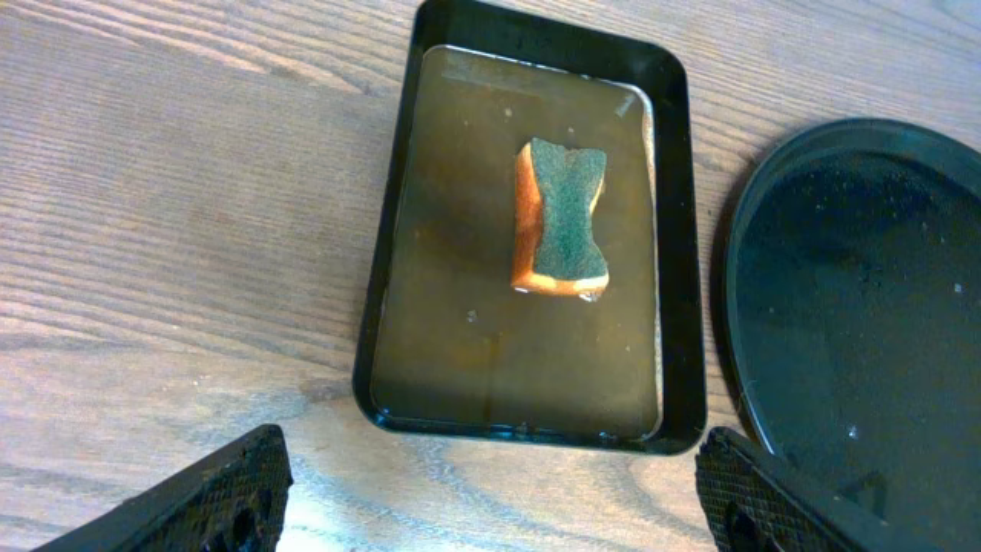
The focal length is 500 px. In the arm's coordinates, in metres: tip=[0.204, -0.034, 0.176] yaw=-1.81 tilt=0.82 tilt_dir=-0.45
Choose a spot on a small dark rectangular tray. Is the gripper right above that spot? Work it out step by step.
Small dark rectangular tray: at (471, 25)
Spot straight below the gripper: (413, 450)
Error right in the picture ≈ 0.018 m
Error up in the picture ≈ 0.268 m
Picture right, in the arm's axes = (cos(yaw), sin(yaw)) = (cos(-1.81), sin(-1.81)) = (-0.237, -0.972)
Picture up, in the arm's axes = (-sin(yaw), cos(yaw)) = (0.972, -0.237)
Move = error right × picture right + error up × picture up = 0.018 × (-0.237, -0.972) + 0.268 × (0.972, -0.237) = (0.256, -0.081) m
New position = tip + move = (0.204, -0.034) + (0.256, -0.081) = (0.460, -0.115) m
Distance to move = √(0.256² + (-0.081)²) = 0.269 m
Lined up (within 0.02 m)? 0.269 ≥ 0.02, so no
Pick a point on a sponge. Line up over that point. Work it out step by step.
Sponge: at (560, 262)
Spot straight below the gripper: (413, 450)
Error right in the picture ≈ 0.073 m
Error up in the picture ≈ 0.102 m
Picture right, in the arm's axes = (cos(yaw), sin(yaw)) = (cos(-1.81), sin(-1.81)) = (-0.237, -0.972)
Picture up, in the arm's axes = (-sin(yaw), cos(yaw)) = (0.972, -0.237)
Move = error right × picture right + error up × picture up = 0.073 × (-0.237, -0.972) + 0.102 × (0.972, -0.237) = (0.082, -0.095) m
New position = tip + move = (0.204, -0.034) + (0.082, -0.095) = (0.286, -0.129) m
Distance to move = √(0.082² + (-0.095)²) = 0.125 m
Lined up already (within 0.02 m)? 0.125 ≥ 0.02, so no
